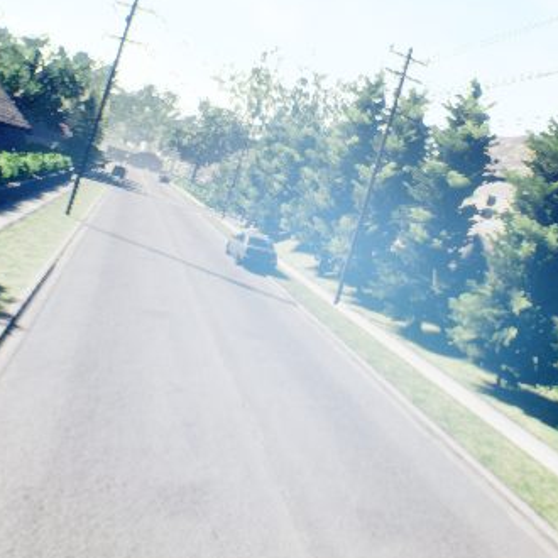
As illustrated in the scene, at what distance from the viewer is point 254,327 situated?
54.0 ft

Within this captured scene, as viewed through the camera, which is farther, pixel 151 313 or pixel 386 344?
pixel 386 344

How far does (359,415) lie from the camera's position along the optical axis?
39.0ft

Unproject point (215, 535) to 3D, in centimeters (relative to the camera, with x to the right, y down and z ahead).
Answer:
(-68, 277, 674)

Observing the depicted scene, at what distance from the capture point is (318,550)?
7025 millimetres

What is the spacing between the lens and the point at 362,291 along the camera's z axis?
27.7m

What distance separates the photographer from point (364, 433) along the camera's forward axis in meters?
11.0

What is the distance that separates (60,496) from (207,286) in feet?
45.2

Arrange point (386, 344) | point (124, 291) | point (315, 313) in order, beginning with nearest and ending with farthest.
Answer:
point (124, 291), point (386, 344), point (315, 313)

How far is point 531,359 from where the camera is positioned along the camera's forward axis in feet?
53.1

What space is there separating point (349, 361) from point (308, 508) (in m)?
8.32

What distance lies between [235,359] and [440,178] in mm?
12451

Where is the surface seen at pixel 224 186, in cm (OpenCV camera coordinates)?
(-670, -1161, 6628)

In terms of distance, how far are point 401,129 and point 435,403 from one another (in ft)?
49.1

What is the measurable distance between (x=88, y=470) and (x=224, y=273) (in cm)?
1723

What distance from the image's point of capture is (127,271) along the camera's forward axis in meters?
18.7

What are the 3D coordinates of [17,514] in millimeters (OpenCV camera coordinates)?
(-2595, 2278, 6101)

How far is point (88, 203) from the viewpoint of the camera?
33863mm

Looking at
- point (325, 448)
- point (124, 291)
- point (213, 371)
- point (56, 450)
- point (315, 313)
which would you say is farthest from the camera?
point (315, 313)

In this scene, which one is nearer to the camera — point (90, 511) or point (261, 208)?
point (90, 511)

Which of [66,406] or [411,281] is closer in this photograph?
[66,406]

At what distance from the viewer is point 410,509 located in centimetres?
864

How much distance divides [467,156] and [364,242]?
729 centimetres
